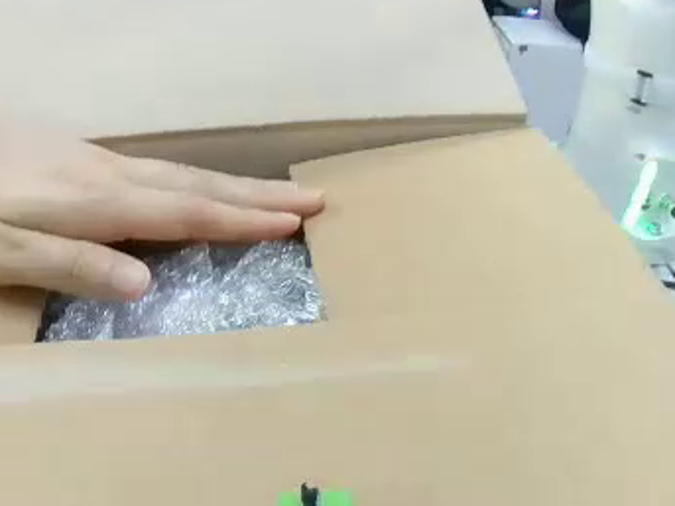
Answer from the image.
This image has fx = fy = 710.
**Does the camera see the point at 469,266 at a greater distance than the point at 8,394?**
Yes.

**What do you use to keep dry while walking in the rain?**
An umbrella or raincoat

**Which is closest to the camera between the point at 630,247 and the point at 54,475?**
The point at 54,475.

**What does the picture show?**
A person's hand reaches over an open cardboard box with clear, shiny plastic wrapping inside.

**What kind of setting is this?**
Indoors, with equipment behind

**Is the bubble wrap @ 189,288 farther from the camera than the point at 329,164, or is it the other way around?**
The point at 329,164.

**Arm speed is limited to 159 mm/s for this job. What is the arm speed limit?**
159 mm/s

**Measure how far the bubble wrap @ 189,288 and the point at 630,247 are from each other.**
6.2in.

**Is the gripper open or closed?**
Can't tell from this view

